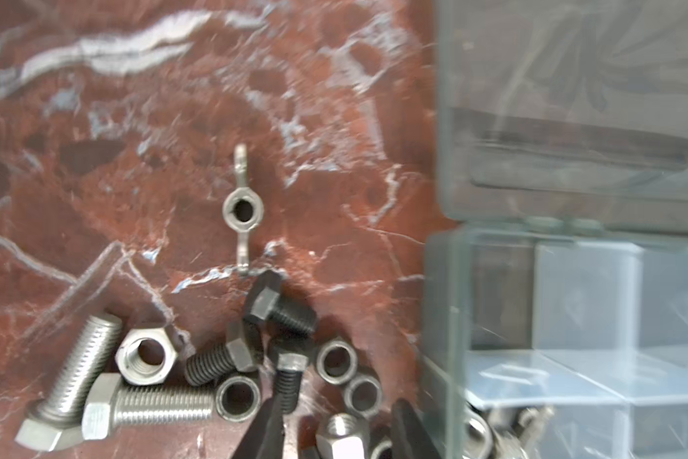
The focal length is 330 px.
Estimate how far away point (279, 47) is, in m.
0.171
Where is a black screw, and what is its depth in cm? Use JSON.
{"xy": [266, 303], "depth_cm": 15.0}
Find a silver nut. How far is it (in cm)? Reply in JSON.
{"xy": [144, 374], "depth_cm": 15.0}
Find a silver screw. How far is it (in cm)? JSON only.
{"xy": [48, 432], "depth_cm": 13.2}
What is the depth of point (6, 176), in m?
0.149
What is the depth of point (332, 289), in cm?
17.7
